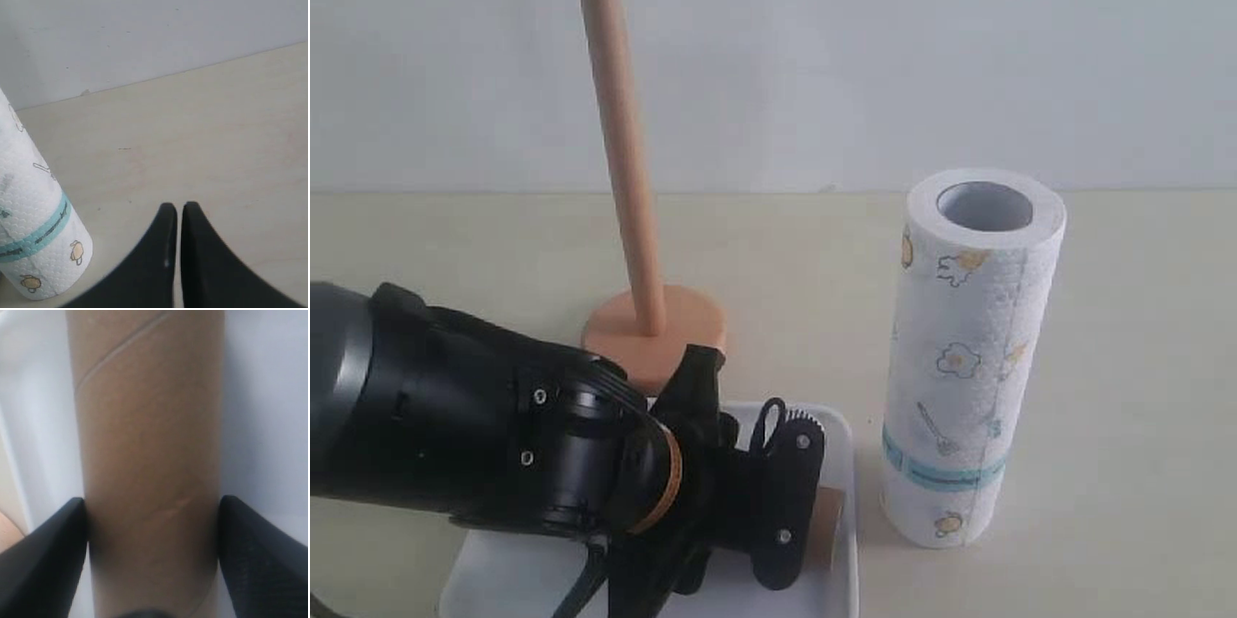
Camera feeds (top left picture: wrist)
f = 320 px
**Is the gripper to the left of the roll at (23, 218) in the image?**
no

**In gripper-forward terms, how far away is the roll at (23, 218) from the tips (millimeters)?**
~122 mm

